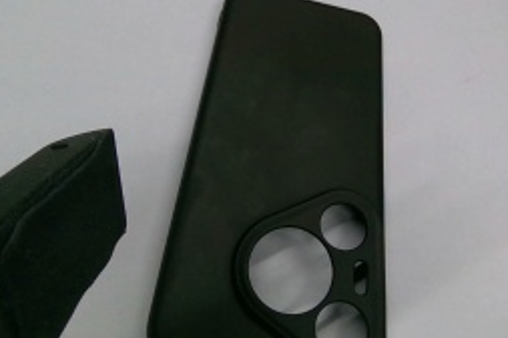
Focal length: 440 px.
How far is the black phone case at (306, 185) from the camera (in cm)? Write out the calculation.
Real span ≈ 7.6 cm
Opposite edges: (183, 177), (381, 191)
Span in pixels = √((381 − 183)² + (191 − 177)²) = 198 px
Distance from the camera = focal length × real span / span in pixels = 440 × 7.6 / 198 = 16.9 cm
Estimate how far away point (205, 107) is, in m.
0.173
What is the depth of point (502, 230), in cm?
19.1
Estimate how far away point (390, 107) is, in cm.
20.7
